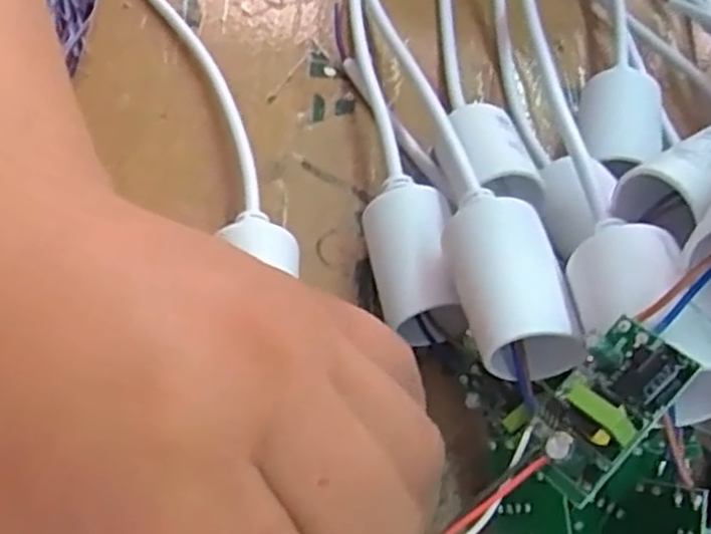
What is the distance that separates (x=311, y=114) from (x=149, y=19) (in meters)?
0.08

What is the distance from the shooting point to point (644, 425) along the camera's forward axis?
0.507 feet

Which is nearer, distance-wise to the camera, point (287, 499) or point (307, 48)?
point (287, 499)

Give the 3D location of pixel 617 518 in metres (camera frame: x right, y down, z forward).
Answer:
(0.066, 0.063, 0.189)

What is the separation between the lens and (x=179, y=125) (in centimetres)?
27.7

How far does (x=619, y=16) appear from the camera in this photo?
12.29 inches

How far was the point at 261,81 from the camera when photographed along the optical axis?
291 millimetres

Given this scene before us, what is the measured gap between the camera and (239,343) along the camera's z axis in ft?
0.46

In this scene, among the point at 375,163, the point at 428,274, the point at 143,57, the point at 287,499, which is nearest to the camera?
the point at 287,499

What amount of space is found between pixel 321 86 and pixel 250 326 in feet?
0.54

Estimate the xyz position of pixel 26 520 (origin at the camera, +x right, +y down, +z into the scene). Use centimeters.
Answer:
(-6.0, 4.6, 13.7)

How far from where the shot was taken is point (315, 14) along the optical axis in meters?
0.31

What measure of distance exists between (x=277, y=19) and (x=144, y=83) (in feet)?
0.20

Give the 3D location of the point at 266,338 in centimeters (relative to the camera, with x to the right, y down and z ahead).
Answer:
(-1.7, 1.4, 14.3)

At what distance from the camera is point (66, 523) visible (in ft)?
0.44

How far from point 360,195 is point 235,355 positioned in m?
0.13

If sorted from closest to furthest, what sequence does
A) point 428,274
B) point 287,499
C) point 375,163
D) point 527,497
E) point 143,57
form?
point 287,499 < point 527,497 < point 428,274 < point 375,163 < point 143,57

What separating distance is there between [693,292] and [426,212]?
8.6cm

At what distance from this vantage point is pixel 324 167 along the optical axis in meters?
0.27

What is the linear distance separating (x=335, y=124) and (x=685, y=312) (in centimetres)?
15.1

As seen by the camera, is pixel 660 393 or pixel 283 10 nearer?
pixel 660 393

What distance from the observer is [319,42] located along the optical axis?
300 mm

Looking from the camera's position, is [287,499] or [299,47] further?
[299,47]
